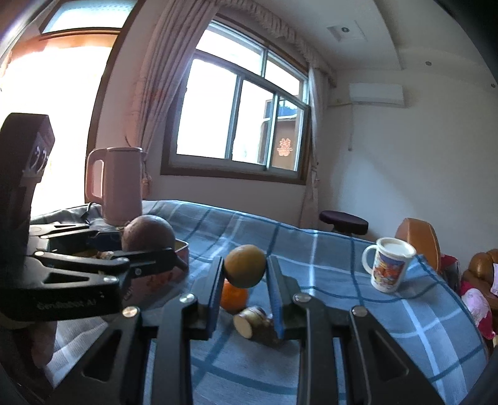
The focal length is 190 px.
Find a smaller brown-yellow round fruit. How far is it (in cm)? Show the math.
Pixel: (246, 262)
Edges: (224, 266), (265, 266)
Size in pixels = 265 - 224 = 41 px
Real size ≈ 2.4 cm
Distance from the camera = focal length · real size / size in pixels = 190 · 2.4 / 41 = 11.1 cm
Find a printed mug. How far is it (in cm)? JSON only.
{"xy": [395, 255], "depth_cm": 27.1}
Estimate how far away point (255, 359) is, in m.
0.165
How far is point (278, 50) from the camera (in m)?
1.532
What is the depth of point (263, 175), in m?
1.915
